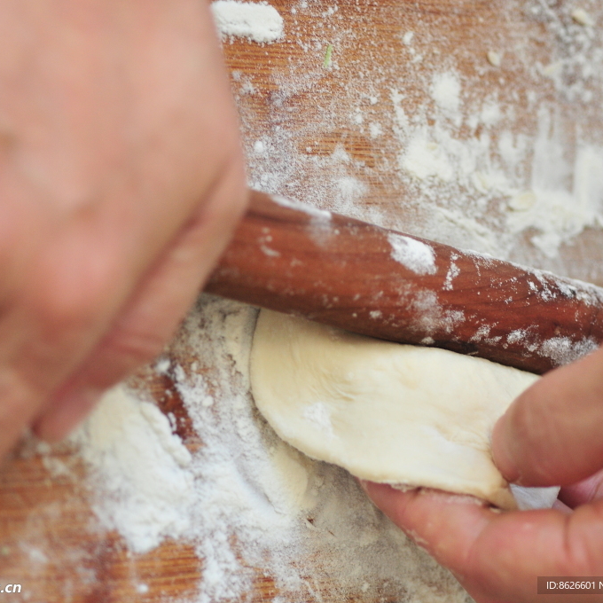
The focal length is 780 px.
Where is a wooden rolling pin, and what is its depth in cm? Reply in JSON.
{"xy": [412, 290], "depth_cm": 21.6}
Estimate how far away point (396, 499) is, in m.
0.219
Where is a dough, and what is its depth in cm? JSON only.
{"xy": [387, 408], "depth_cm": 22.1}
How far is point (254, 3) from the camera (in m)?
0.248
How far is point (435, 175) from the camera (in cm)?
28.0
